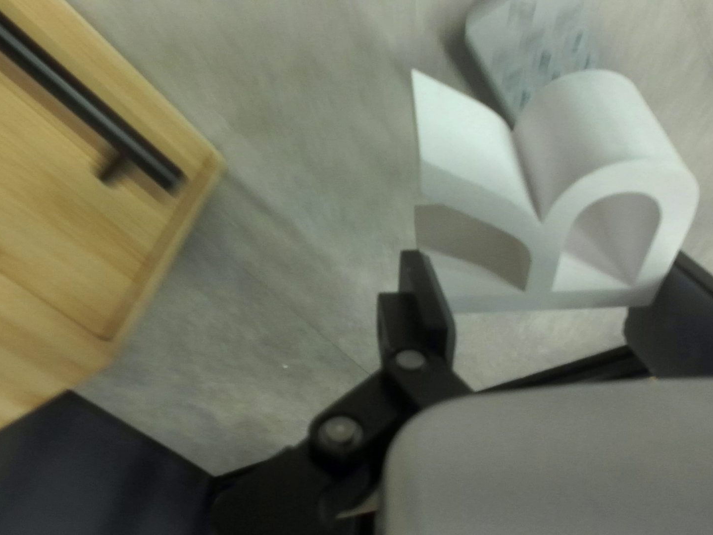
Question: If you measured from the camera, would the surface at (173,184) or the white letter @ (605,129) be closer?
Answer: white letter @ (605,129)

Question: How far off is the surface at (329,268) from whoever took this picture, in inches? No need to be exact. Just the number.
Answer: 16

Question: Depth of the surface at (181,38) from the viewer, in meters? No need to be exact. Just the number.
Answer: 0.29

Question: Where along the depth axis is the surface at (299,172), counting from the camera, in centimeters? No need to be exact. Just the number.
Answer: 34

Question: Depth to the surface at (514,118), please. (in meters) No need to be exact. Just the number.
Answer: 0.27

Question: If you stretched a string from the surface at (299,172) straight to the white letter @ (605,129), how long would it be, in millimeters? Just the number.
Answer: 235

